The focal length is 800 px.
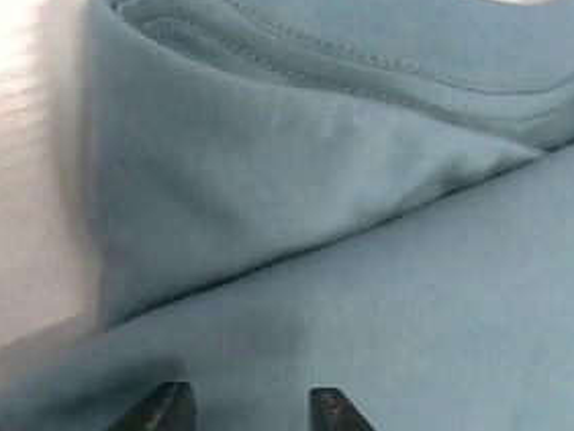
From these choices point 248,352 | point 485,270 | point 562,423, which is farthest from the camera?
point 562,423

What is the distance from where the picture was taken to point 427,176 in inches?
7.22

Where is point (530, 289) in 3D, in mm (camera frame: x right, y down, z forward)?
(61, 19, 200)

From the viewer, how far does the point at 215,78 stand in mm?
150

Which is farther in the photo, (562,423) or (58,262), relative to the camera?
(562,423)

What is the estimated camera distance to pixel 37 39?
0.138 metres

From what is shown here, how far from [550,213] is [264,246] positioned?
0.082 meters

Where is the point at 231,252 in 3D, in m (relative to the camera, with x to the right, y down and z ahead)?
(-0.011, 0.007, 0.157)

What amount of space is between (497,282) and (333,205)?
5.2cm

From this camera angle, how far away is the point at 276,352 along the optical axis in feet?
0.526

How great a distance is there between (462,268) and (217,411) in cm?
6.9

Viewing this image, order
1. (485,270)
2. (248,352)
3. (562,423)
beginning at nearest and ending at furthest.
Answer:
(248,352), (485,270), (562,423)

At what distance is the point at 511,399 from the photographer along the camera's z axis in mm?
201

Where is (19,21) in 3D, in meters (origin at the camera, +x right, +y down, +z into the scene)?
(-0.044, -0.032, 0.136)

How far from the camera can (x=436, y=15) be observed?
18.3 cm

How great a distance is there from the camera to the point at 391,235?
177 millimetres

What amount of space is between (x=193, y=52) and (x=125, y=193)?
0.097 feet

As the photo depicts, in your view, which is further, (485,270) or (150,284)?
(485,270)

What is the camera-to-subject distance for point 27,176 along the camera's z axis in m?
0.139

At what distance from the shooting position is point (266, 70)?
0.528 ft

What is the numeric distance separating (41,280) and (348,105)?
7.0cm

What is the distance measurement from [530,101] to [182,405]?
0.119 m
